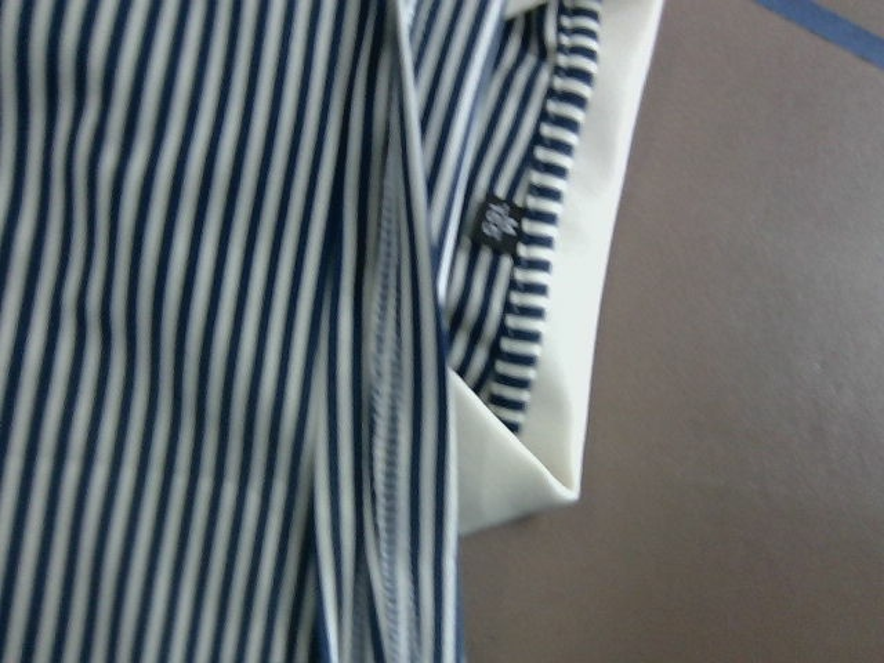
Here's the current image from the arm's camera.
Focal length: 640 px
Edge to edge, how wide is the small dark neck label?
1.3 centimetres
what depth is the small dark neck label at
17.7 centimetres
